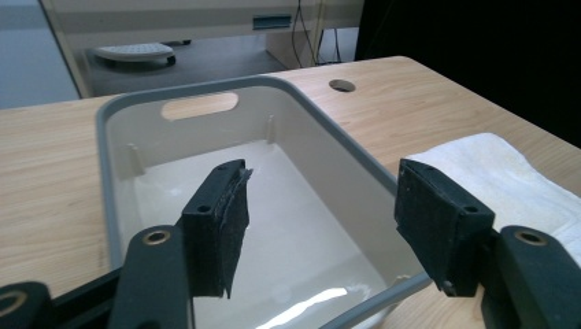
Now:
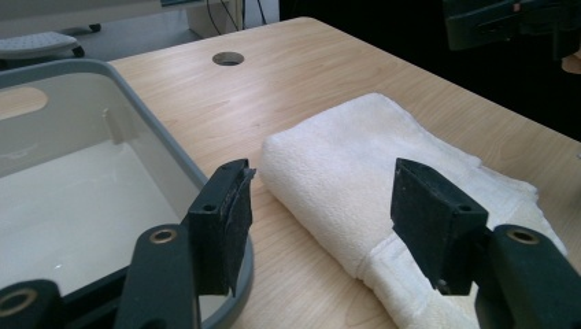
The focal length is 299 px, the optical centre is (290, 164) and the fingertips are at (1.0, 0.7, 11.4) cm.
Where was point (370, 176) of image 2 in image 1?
[501, 199]
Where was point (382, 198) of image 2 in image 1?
[513, 219]
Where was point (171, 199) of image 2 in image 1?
[323, 195]
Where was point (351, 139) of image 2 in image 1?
[476, 168]
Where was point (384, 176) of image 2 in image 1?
[512, 201]
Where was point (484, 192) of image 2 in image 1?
out of view
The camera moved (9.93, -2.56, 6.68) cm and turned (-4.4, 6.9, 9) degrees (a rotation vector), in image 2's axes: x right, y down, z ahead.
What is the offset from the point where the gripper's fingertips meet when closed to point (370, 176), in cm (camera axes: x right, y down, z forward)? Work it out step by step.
Match in image 1: (501, 199)
Lens distortion: small
Corrected for the turn = (501, 199) rotated by (4.4, -6.9, -9) degrees = (452, 146)
Disparity in x = 452 - 370 = 82 px
Pixels from centre = 452 - 290 = 162 px
Depth = (focal length * move right - pixels from centre * move ahead) / disparity = (299 * 9.93 - 162 * 6.68) / 82 = (2969.07 - 1082.16) / 82 = 1886.91 / 82 = 23.0 cm
Right of the camera = (x - centre x) * depth / focal length = (370 - 290) * 23.0 / 299 = 6.2 cm
Down from the camera = (y - centre y) * depth / focal length = (176 - 164) * 23.0 / 299 = 0.9 cm
Offset = (right, down, depth) - fingertips = (6.2, 0.9, 23.0) - (1.0, 0.7, 11.4) = (5.2, 0.2, 11.6) cm
Between the fingers? no
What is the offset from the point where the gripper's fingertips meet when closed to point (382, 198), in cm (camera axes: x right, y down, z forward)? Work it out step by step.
Match in image 1: (513, 219)
Lens distortion: small
Corrected for the turn = (513, 219) rotated by (4.4, -6.9, -9) degrees = (464, 163)
Disparity in x = 464 - 382 = 82 px
Pixels from centre = 464 - 290 = 174 px
Depth = (focal length * move right - pixels from centre * move ahead) / disparity = (299 * 9.93 - 174 * 6.68) / 82 = (2969.07 - 1162.32) / 82 = 1806.75 / 82 = 22.0 cm
Right of the camera = (x - centre x) * depth / focal length = (382 - 290) * 22.0 / 299 = 6.8 cm
Down from the camera = (y - centre y) * depth / focal length = (198 - 164) * 22.0 / 299 = 2.5 cm
Offset = (right, down, depth) - fingertips = (6.8, 2.5, 22.0) - (1.0, 0.7, 11.4) = (5.8, 1.8, 10.6) cm
Between the fingers? no
